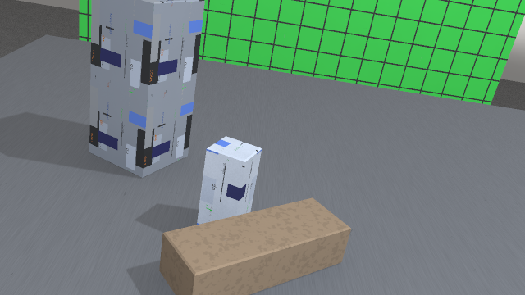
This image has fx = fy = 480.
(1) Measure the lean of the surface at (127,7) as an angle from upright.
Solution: about 0 deg
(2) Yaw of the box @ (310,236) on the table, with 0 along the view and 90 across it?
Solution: about 51 deg
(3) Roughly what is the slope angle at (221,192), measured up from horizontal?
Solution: about 90 deg
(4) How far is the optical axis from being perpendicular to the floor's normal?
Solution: about 24 deg
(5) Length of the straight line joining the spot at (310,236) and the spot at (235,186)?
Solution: about 0.05 m
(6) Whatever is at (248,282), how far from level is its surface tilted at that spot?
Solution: about 90 deg
